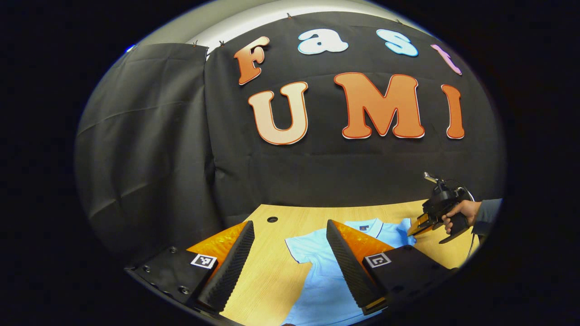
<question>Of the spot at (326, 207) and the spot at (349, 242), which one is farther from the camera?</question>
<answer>the spot at (326, 207)</answer>
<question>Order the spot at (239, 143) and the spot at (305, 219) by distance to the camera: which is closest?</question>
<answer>the spot at (305, 219)</answer>
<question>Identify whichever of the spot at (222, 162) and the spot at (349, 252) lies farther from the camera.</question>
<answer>the spot at (222, 162)</answer>
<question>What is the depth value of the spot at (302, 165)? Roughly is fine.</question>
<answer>70 cm</answer>
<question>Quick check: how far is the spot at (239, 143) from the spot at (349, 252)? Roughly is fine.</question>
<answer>80 cm</answer>
